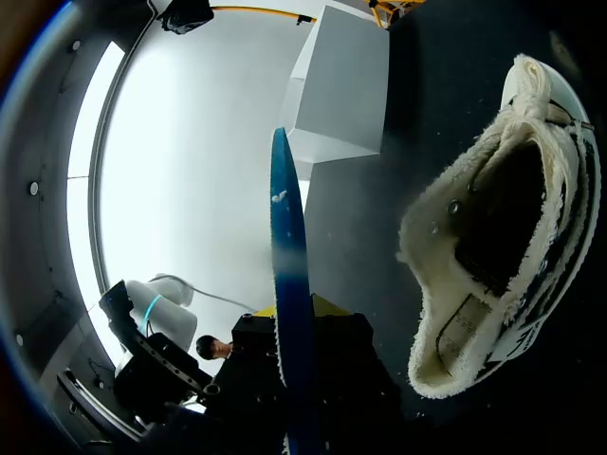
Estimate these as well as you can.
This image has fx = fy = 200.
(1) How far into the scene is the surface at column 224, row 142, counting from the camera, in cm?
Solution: 123.2 cm
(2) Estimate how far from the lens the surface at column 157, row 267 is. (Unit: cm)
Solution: 124.4 cm
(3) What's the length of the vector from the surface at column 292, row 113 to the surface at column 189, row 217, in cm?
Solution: 108.6 cm
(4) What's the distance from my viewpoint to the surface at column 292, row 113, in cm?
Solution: 57.2 cm
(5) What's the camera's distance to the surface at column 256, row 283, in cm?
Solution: 153.8 cm
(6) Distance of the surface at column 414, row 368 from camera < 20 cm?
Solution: Yes
